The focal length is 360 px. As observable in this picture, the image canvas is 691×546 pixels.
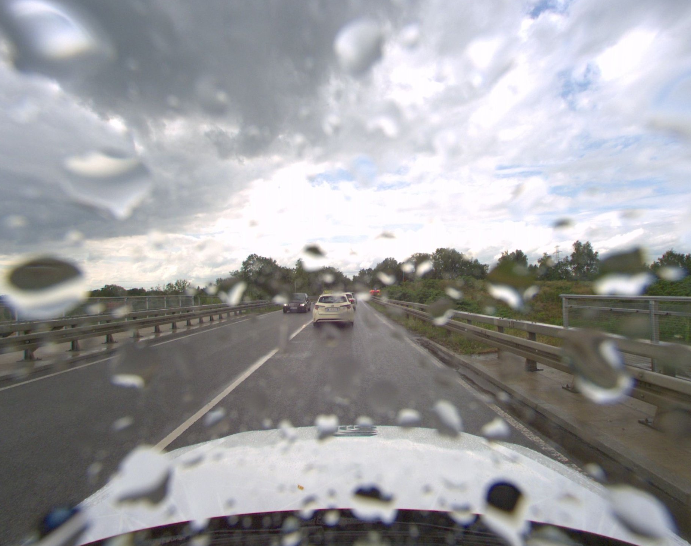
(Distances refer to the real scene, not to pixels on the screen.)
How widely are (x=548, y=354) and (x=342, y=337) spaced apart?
7378mm

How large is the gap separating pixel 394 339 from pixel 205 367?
592 centimetres

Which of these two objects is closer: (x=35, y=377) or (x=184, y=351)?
(x=35, y=377)

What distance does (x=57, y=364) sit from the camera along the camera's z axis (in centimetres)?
754

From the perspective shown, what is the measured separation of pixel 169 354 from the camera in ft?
29.2

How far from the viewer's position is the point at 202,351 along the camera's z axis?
30.8 ft

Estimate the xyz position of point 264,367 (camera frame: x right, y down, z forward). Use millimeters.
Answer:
(-1657, 1923, 7323)

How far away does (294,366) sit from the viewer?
735 cm

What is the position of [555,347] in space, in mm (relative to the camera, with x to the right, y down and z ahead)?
(2900, 1017, 4963)

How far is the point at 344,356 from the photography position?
8.54 meters

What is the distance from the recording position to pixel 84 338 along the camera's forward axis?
901cm

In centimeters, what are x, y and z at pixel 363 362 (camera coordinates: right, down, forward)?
(41, 194, 778)

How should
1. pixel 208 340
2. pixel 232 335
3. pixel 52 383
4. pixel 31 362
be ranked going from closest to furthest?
pixel 52 383, pixel 31 362, pixel 208 340, pixel 232 335

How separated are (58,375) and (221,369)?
299 centimetres

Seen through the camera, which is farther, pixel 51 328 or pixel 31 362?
pixel 51 328

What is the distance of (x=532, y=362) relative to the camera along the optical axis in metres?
6.26

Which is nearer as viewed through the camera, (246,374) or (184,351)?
(246,374)

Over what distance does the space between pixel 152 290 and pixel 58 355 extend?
77.2 m

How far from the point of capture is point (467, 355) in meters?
8.26

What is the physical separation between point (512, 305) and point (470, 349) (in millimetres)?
67729

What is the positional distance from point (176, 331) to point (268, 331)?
3.43 m

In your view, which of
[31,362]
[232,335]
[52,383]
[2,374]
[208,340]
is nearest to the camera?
[52,383]

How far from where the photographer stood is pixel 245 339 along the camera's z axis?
38.2 ft
